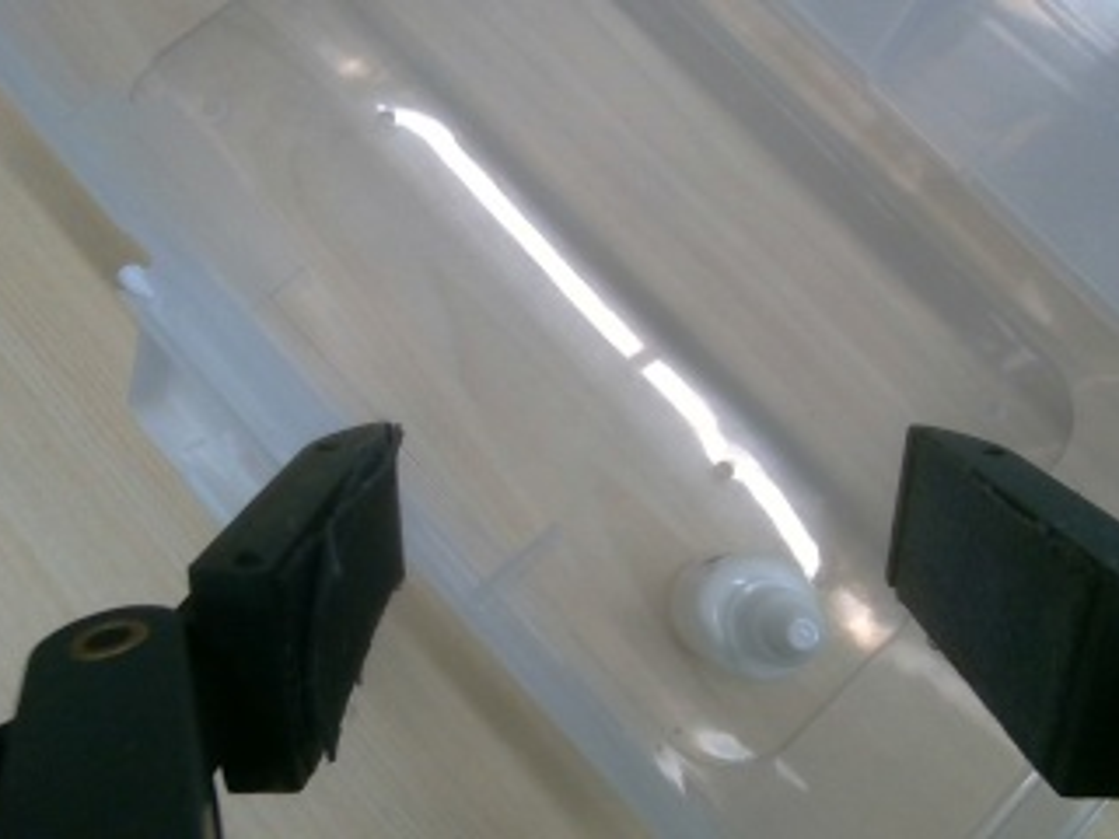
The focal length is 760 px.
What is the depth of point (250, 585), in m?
0.066
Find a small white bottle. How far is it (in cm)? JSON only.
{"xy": [743, 603], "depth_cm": 16.9}
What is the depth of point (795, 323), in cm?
25.1
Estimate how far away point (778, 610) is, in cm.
15.8
